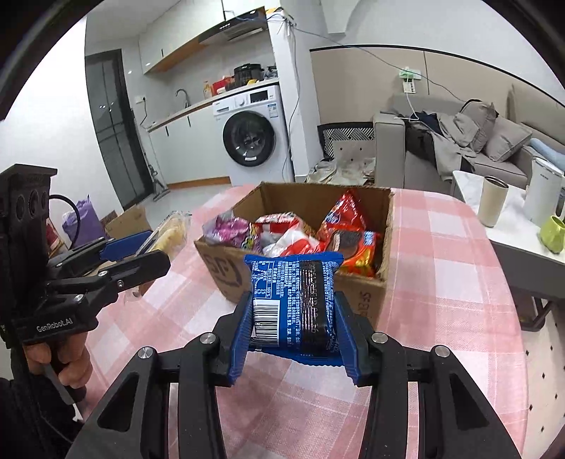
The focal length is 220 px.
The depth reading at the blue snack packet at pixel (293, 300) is 11.6 cm.
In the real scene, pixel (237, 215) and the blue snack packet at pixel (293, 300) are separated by 21.9 cm, point to point.
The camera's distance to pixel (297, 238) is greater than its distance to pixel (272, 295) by 12.6 cm.
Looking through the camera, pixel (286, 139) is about 169.6 cm away.
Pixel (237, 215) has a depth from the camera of 30.6 cm.
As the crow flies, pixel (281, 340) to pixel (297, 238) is 15.0 cm.
